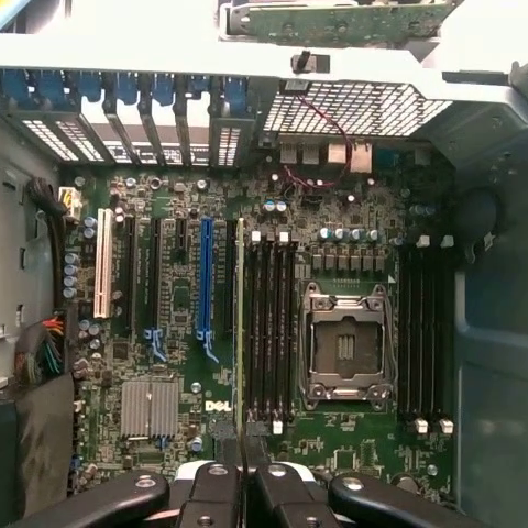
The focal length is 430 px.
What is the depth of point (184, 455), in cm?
34.8
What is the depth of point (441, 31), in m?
0.330
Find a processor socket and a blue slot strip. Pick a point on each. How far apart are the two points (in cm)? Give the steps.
Processor socket: pixel (344, 341), depth ≈ 35.4 cm
Blue slot strip: pixel (205, 336), depth ≈ 34.5 cm
Gap in the image plane ≈ 11.4 cm
Depth gap = 35.4 - 34.5 = 0.9 cm
Total distance = √(gap in the image plane² + depth gap²) = √(11.4² + 0.9²) = 11.4 cm
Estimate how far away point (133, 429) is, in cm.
34.0
